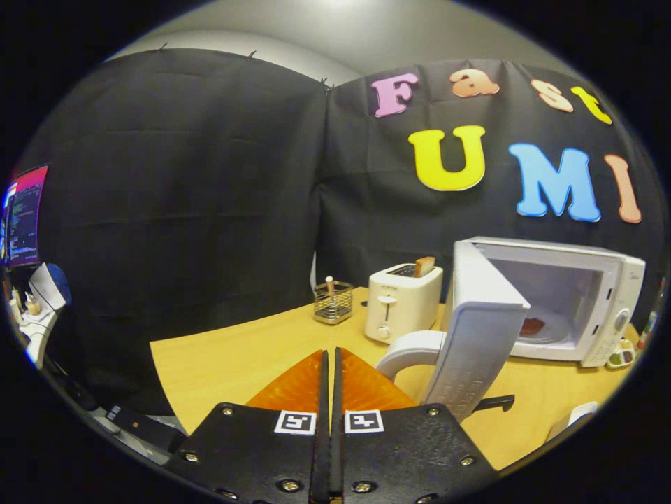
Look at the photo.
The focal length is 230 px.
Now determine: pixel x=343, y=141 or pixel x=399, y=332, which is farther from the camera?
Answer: pixel x=343, y=141
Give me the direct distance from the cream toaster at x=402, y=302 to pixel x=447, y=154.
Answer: approx. 69.9 centimetres
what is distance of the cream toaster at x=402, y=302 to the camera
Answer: approx. 40.7 centimetres
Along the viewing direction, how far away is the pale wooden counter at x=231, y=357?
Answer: approx. 40.2 centimetres
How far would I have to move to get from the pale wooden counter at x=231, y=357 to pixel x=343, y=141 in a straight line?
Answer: approx. 110.3 centimetres
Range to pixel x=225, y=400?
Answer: approx. 26.5 centimetres
